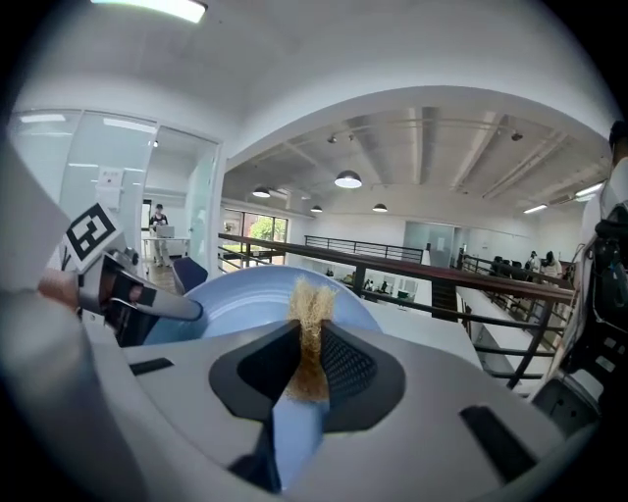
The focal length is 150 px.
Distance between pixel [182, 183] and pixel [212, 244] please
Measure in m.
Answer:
approx 2.01 m
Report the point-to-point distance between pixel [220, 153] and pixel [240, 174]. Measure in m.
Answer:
I'd say 3.53 m.
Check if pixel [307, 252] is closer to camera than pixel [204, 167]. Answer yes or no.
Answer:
Yes
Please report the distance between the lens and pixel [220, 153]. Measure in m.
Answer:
1.82 m, roughly.
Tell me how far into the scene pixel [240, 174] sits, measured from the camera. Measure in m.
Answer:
Roughly 4.84 m.
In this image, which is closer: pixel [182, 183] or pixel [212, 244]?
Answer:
Pixel [212, 244] is closer.
